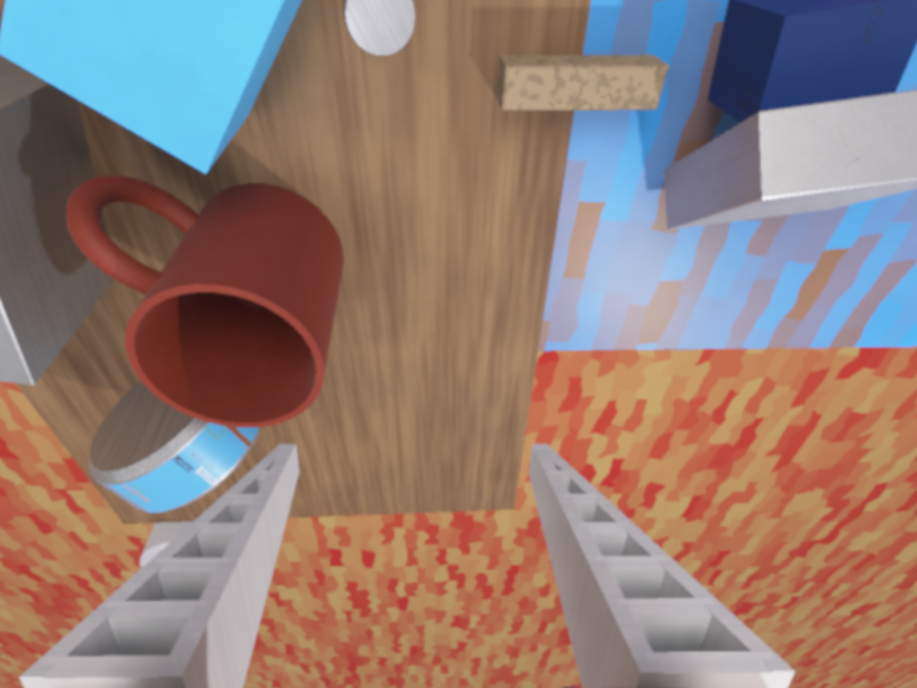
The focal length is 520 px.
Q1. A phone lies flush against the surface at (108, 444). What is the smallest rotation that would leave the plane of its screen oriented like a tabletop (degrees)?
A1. 90

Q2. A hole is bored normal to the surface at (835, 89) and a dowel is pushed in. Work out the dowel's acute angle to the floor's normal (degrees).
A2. 0

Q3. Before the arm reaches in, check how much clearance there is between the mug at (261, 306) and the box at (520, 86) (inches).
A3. 3.5

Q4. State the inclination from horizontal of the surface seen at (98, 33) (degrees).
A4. 0

